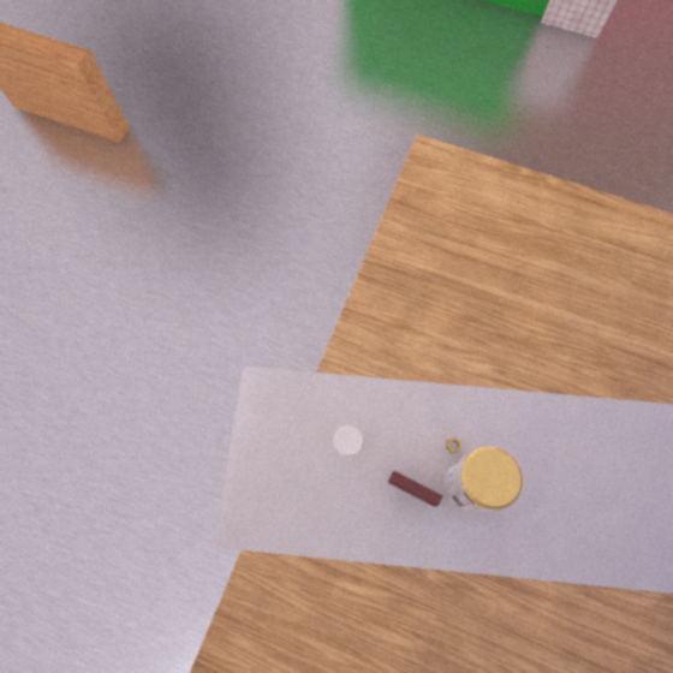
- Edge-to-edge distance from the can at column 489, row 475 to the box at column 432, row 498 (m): 0.012
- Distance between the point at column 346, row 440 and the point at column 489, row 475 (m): 0.200
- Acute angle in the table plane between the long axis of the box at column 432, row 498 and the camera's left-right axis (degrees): 27
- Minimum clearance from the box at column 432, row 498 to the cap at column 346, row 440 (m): 0.054
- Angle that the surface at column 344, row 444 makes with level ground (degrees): 1
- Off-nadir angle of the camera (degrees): 20
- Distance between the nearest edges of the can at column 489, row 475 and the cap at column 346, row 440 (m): 0.123
